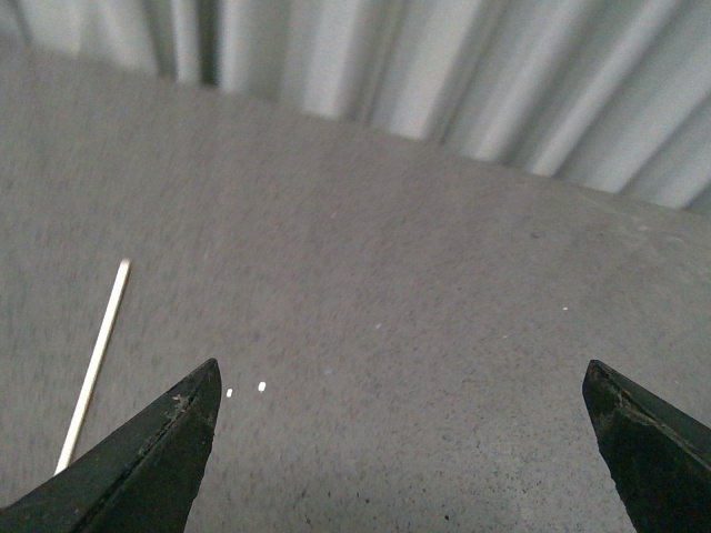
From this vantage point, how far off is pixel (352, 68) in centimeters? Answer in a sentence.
From where the picture was taken, pixel (352, 68) is about 58.0 cm away.

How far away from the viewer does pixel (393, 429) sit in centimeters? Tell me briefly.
Along the camera's viewing axis, pixel (393, 429) is 34.8 cm out.

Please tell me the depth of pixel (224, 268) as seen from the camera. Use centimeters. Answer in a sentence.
Relative to the camera, pixel (224, 268) sits at a depth of 42.1 cm.

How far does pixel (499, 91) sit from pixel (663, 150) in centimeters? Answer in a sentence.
Pixel (499, 91) lies at a distance from pixel (663, 150) of about 27.4 cm.

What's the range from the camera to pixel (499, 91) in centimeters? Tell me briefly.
The camera's distance to pixel (499, 91) comes out to 62.2 cm.

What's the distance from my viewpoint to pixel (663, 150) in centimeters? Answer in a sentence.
From the viewpoint of this photo, pixel (663, 150) is 66.1 cm away.

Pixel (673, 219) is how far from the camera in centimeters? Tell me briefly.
The z-distance from the camera to pixel (673, 219) is 72.0 cm.

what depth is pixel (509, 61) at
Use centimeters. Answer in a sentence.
In this image, the depth of pixel (509, 61) is roughly 59.6 cm.

